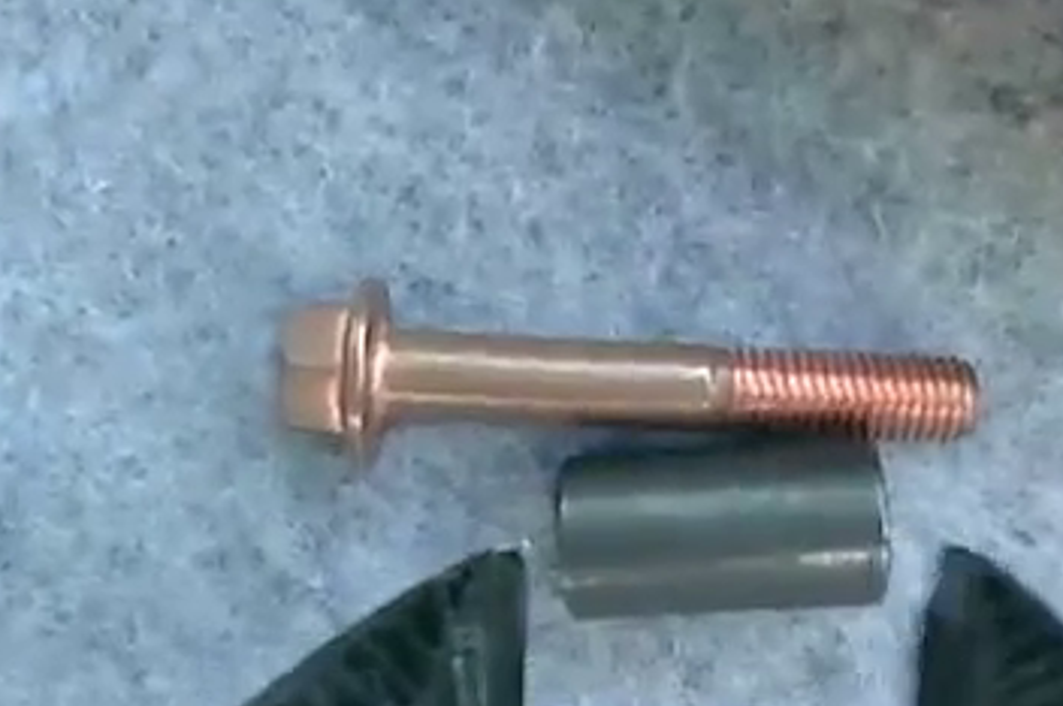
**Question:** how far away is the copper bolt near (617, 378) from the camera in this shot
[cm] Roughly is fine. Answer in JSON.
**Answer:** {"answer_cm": 15}

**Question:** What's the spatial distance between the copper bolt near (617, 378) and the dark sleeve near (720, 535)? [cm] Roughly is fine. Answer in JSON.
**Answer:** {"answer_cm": 2}

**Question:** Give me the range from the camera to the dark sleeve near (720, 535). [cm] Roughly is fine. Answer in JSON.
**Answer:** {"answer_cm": 15}

